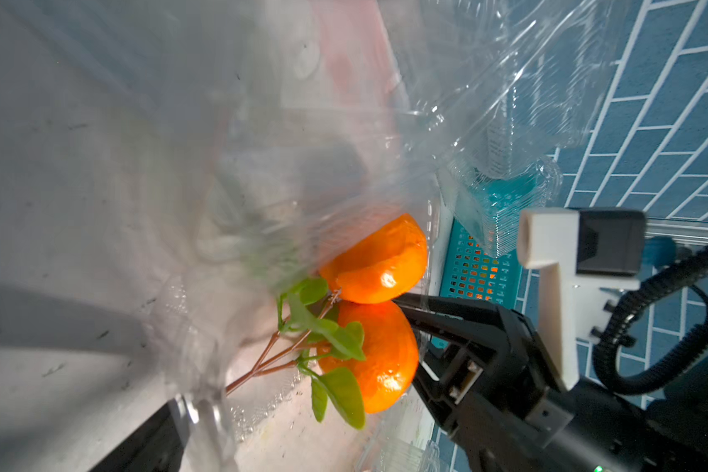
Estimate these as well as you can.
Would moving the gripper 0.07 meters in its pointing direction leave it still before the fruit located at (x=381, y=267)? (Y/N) N
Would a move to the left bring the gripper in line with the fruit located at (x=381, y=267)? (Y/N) N
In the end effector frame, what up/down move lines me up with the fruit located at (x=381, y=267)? 0.013 meters up
